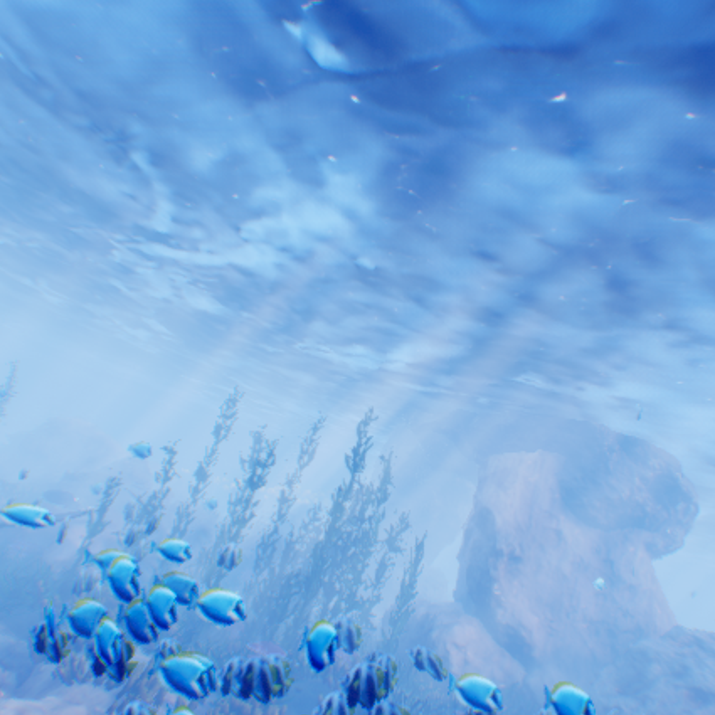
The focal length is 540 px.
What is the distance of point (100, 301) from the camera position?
35.9 metres

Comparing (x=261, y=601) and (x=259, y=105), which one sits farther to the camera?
(x=261, y=601)

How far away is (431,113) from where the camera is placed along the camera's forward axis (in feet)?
33.8

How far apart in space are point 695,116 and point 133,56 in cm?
1075

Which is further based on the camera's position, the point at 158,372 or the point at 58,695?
the point at 158,372

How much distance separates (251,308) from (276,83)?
15220 millimetres

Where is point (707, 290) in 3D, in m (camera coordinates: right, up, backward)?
(8.01, 1.52, -11.69)

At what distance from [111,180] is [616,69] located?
50.5 feet

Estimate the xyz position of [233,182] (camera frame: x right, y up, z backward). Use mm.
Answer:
(-3232, 4605, -15515)

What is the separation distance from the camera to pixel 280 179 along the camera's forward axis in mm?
14430

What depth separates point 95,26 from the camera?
38.9ft

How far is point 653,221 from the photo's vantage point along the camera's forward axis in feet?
34.2

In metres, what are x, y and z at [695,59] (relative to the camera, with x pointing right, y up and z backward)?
(4.67, 4.06, -7.38)

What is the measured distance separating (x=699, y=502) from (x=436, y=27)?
32326 millimetres

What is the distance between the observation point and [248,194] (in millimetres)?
15803

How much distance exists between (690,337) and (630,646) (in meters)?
10.5

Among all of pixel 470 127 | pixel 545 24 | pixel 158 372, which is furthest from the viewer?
pixel 158 372

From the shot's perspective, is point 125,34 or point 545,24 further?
point 125,34

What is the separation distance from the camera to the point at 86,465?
4034 cm

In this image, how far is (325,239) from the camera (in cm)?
1657

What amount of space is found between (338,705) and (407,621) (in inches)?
557

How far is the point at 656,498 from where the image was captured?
21.9 metres

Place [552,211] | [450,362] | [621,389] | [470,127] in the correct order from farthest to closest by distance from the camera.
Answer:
[450,362]
[621,389]
[552,211]
[470,127]
